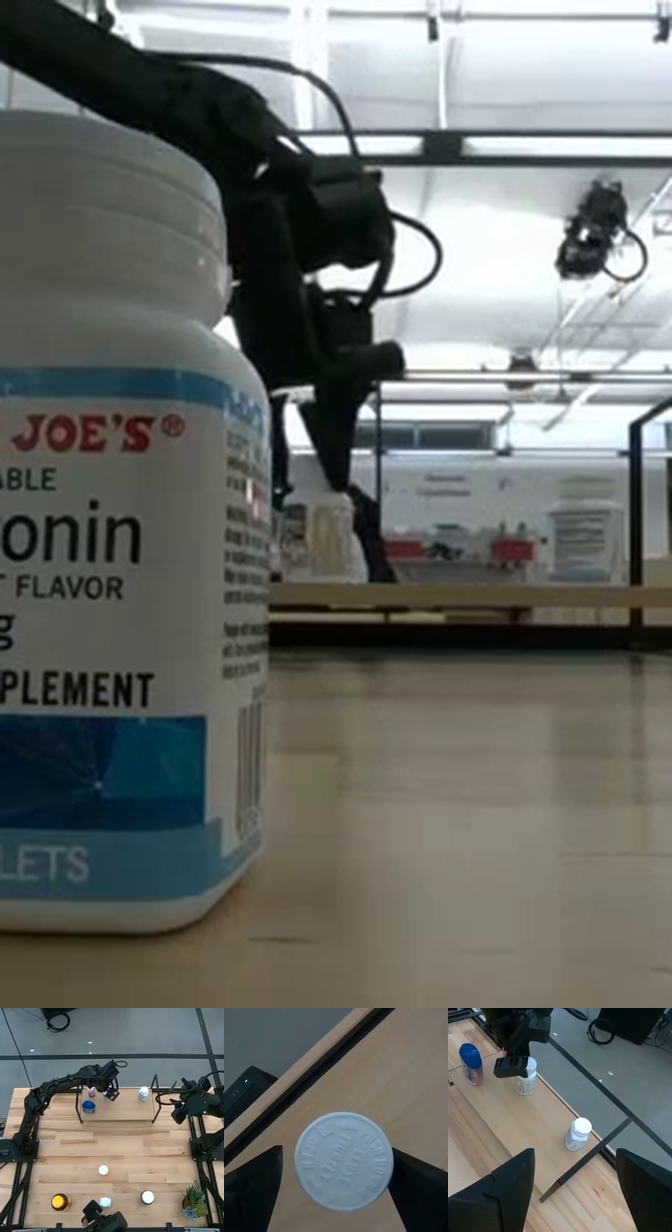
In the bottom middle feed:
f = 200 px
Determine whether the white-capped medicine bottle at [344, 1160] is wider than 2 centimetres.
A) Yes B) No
A
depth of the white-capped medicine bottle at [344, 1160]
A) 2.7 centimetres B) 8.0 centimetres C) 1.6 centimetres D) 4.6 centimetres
B
